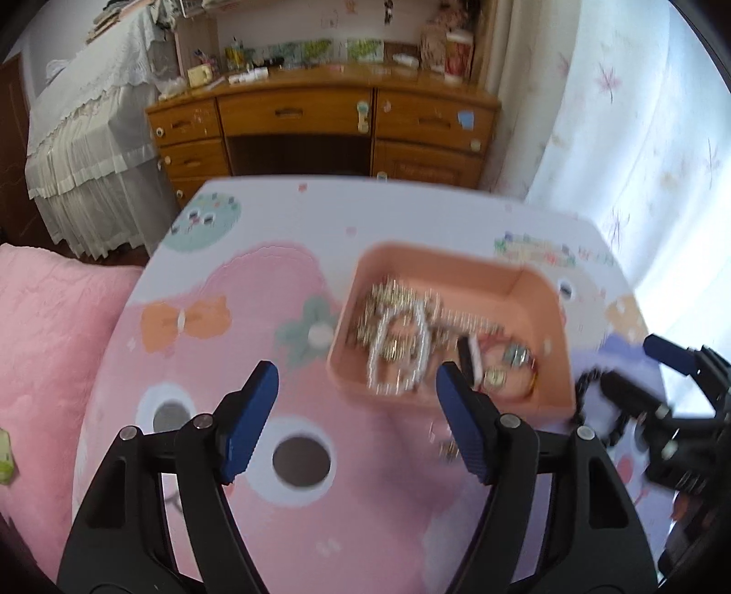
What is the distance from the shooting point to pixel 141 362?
8.04 inches

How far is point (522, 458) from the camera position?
5.4 cm

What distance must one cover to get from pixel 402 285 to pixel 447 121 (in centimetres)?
63.3

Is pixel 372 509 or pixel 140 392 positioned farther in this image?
pixel 140 392

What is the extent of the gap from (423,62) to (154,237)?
4.549 feet

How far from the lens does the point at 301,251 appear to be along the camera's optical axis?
29.3 centimetres

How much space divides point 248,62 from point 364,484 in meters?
1.53

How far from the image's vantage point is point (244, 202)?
1.150ft

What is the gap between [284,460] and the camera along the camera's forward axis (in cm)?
16.9

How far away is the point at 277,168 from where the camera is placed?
42.76 inches

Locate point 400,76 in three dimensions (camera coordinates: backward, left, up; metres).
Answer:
(-0.678, -0.127, 0.646)

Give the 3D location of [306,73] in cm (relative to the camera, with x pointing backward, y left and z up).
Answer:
(-67.7, 16.2, 66.1)

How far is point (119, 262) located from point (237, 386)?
4.906 ft

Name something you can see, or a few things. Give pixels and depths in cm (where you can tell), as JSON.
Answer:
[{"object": "pink blanket", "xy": [50, 329]}, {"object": "pink tray", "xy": [503, 270], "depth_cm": 23.0}, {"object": "cartoon-print table", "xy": [274, 229], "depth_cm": 31.5}, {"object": "wooden desk", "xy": [320, 119], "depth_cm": 70.6}, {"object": "bright curtained window", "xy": [640, 137]}]

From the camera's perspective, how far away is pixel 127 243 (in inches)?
46.30

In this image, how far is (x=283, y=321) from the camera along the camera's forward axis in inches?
9.47

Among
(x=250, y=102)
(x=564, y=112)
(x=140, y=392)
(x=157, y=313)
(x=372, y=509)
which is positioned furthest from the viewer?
(x=250, y=102)

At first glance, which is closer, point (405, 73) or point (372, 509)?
point (372, 509)
